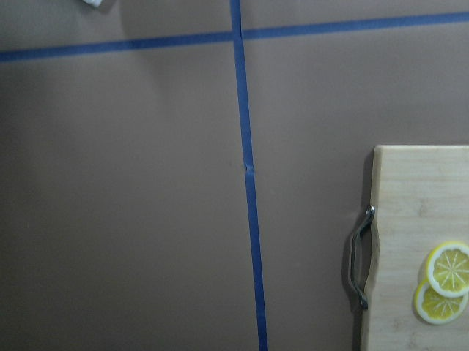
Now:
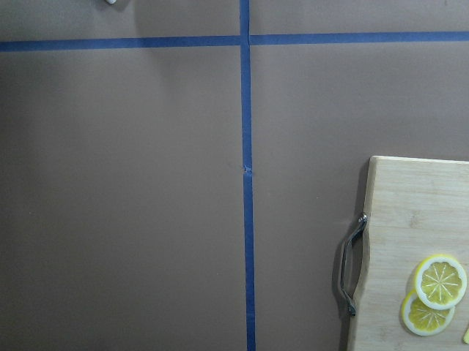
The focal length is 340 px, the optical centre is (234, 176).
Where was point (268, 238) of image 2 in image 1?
[275, 237]
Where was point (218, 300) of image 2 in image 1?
[227, 302]
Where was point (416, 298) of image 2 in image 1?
[429, 287]
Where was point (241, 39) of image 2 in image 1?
[233, 34]
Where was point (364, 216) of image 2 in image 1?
[371, 208]
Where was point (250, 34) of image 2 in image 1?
[243, 28]
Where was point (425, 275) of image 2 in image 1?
[437, 263]
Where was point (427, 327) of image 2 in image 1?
[441, 315]
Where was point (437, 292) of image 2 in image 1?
[449, 279]
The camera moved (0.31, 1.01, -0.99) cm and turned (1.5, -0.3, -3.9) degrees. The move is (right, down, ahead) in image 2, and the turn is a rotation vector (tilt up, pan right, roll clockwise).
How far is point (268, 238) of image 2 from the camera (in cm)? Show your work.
Same point in image 1: (275, 237)
Lens distortion: small
With the camera's turn undone = (275, 237) rotated by (-1.5, 0.3, 3.9) degrees = (272, 249)
Shift in y = 249 − 238 = 11 px
Pixels from centre = 249 − 176 = 73 px
Depth = (focal length × move down − pixels from centre × move ahead) / shift = (340 × 1.01 − 73 × (-0.99)) / 11 = (343.4 − (-72.27)) / 11 = 415.67 / 11 = 37.8 cm
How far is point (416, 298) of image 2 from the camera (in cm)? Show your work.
Same point in image 1: (429, 287)
Lens distortion: small
With the camera's turn undone = (429, 287) rotated by (-1.5, 0.3, 3.9) degrees = (425, 311)
Shift in y = 311 − 298 = 13 px
Pixels from centre = 311 − 176 = 135 px
Depth = (focal length × move down − pixels from centre × move ahead) / shift = (340 × 1.01 − 135 × (-0.99)) / 13 = (343.4 − (-133.65)) / 13 = 477.05 / 13 = 36.7 cm
